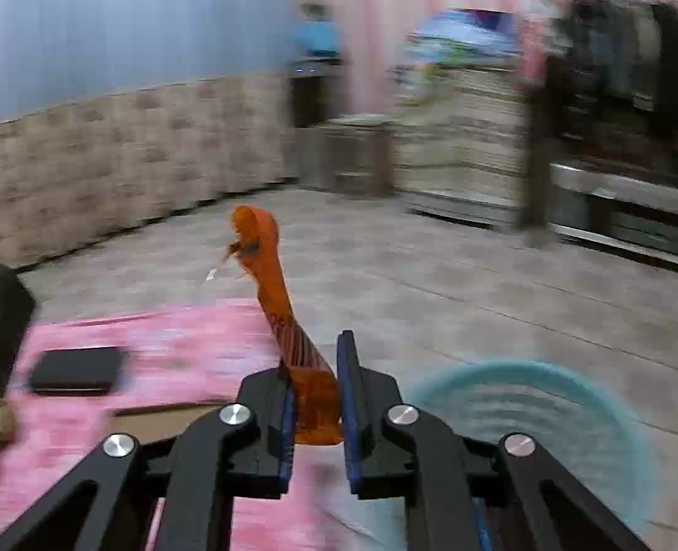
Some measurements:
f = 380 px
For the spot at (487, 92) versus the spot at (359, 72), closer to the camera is the spot at (487, 92).
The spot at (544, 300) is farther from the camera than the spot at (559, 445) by 1.0 m.
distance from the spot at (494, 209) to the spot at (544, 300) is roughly 0.7 m
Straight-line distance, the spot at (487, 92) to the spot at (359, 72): 1.3 m.
